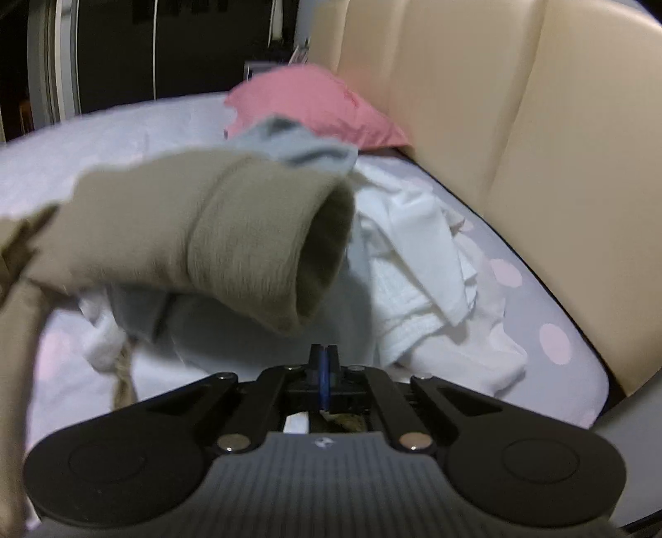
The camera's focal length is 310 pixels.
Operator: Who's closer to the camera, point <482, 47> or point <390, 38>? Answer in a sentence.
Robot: Out of point <482, 47> and point <390, 38>, closest to the camera is point <482, 47>.
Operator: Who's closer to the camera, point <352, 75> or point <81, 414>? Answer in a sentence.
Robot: Out of point <352, 75> and point <81, 414>, closest to the camera is point <81, 414>.
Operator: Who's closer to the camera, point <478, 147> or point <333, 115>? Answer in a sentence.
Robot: Out of point <478, 147> and point <333, 115>, closest to the camera is point <478, 147>.
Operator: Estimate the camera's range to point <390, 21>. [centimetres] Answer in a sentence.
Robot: In camera coordinates, point <390, 21> has a depth of 67.6 cm.
